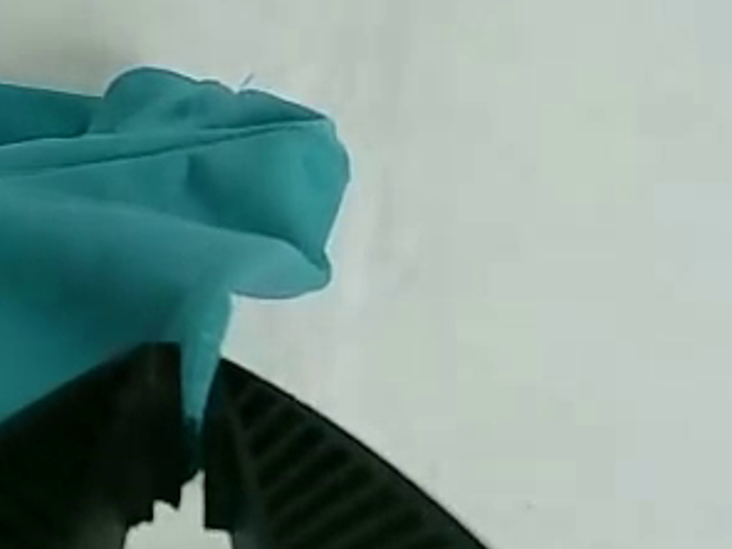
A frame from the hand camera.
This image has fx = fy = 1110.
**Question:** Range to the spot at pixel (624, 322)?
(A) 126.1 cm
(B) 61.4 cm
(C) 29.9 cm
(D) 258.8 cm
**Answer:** (C)

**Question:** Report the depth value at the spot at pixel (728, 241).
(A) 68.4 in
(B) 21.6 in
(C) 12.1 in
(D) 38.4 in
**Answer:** (C)

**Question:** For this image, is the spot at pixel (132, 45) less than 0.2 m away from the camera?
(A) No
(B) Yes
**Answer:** (A)

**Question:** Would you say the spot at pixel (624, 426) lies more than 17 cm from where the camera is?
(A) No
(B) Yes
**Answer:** (B)

